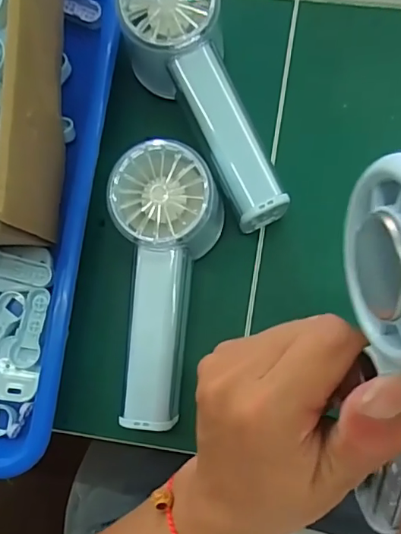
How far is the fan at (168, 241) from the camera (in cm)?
27.7
